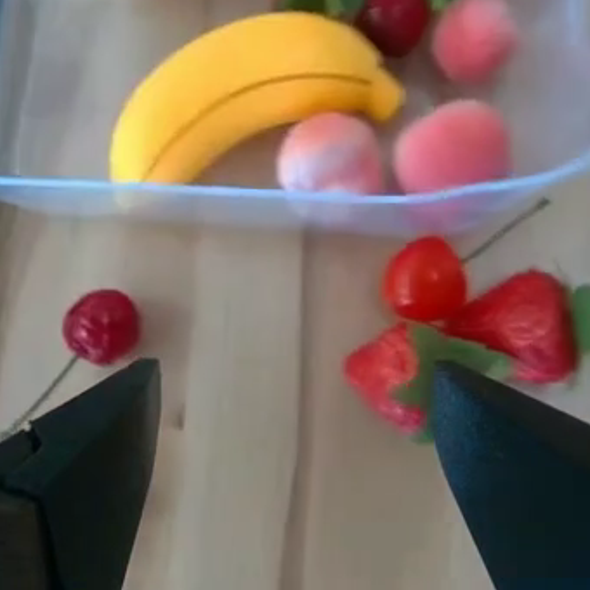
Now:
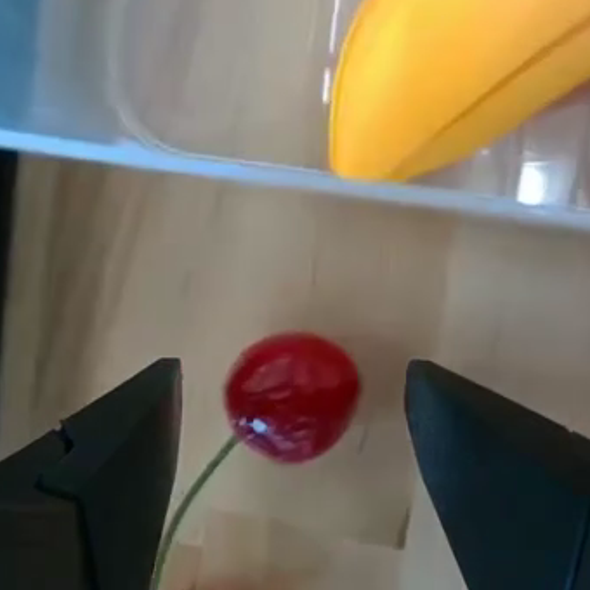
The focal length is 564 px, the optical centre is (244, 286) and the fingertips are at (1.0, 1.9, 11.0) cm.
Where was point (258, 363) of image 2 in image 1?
[80, 308]
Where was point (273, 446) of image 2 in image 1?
[89, 354]
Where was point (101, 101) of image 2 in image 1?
[8, 162]
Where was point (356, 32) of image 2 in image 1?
[120, 118]
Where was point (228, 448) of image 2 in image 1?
[72, 362]
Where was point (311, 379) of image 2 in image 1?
[108, 313]
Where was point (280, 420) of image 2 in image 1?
[90, 337]
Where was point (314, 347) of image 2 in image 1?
[110, 296]
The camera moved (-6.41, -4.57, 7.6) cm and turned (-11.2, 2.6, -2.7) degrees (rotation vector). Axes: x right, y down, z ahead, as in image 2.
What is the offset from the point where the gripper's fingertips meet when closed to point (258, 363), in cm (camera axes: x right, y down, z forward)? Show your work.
In image 1: (80, 308)
Lens distortion: small
With the camera's turn undone = (80, 308) rotated by (11.2, -2.6, 2.7) degrees = (51, 188)
Parallax in x = 51 − 258 = -207 px
Pixels from centre = 51 − 244 = -193 px
Depth = (focal length × move right − pixels from centre × move ahead) ÷ parallax = (564 × (-6.41) − (-193) × 7.6) ÷ (-207) = (-3615.24 − (-1466.8)) ÷ (-207) = -2148.44 ÷ (-207) = 10.4 cm
Right of the camera = (x − centre x) × depth ÷ focal length = (258 − 244) × 10.4 ÷ 564 = 0.3 cm
Down from the camera = (y − centre y) × depth ÷ focal length = (363 − 286) × 10.4 ÷ 564 = 1.4 cm
Offset = (right, down, depth) − fingertips = (0.3, 1.4, 10.4) − (1.0, 1.9, 11.0) = (-0.7, -0.5, -0.6) cm
Is that point where the fingertips would close? yes
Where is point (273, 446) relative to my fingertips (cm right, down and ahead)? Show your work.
In image 1: (89, 354)
Lens distortion: small
With the camera's turn undone = (89, 354) rotated by (11.2, -2.6, 2.7) degrees = (61, 235)
Parallax in x = 61 − 273 = -212 px
Pixels from centre = 61 − 244 = -183 px
Depth = (focal length × move right − pixels from centre × move ahead) ÷ parallax = (564 × (-6.41) − (-183) × 7.6) ÷ (-212) = (-3615.24 − (-1390.8)) ÷ (-212) = -2224.44 ÷ (-212) = 10.5 cm
Right of the camera = (x − centre x) × depth ÷ focal length = (273 − 244) × 10.5 ÷ 564 = 0.5 cm
Down from the camera = (y − centre y) × depth ÷ focal length = (446 − 286) × 10.5 ÷ 564 = 3.0 cm
Offset = (right, down, depth) − fingertips = (0.5, 3.0, 10.5) − (1.0, 1.9, 11.0) = (-0.5, 1.1, -0.5) cm
Is that point where the fingertips would close? yes
